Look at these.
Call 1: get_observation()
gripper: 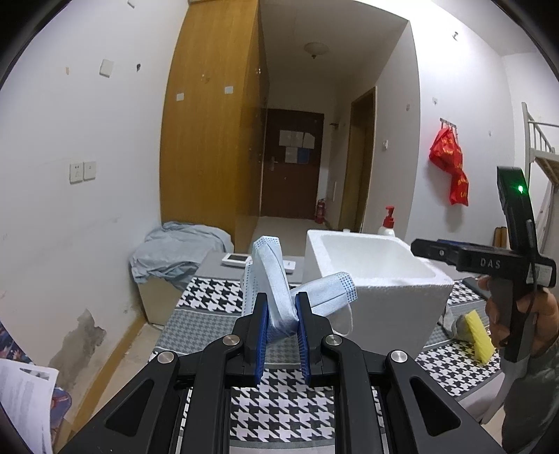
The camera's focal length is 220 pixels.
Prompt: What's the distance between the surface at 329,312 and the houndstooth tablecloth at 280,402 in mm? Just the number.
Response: 179

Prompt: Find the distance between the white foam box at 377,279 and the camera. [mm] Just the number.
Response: 205

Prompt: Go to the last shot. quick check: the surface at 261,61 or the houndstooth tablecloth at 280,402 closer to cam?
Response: houndstooth tablecloth at 280,402

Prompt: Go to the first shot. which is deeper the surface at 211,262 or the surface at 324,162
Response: surface at 324,162

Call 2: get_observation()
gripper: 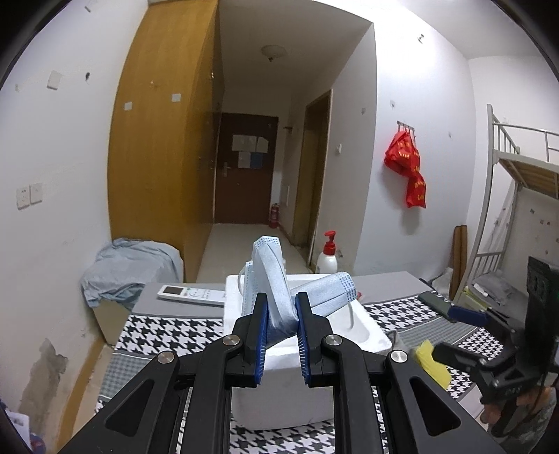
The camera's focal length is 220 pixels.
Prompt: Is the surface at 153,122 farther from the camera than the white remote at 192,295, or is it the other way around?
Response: surface at 153,122

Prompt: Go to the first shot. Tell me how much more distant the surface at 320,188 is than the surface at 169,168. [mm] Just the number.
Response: 2605

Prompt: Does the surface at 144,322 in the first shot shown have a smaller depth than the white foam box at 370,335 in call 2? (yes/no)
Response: No.

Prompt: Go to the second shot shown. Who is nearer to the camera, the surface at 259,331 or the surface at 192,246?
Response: surface at 259,331

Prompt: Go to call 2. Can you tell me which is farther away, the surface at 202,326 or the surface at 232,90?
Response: surface at 232,90

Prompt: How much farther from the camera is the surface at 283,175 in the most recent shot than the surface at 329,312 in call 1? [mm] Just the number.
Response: 3558

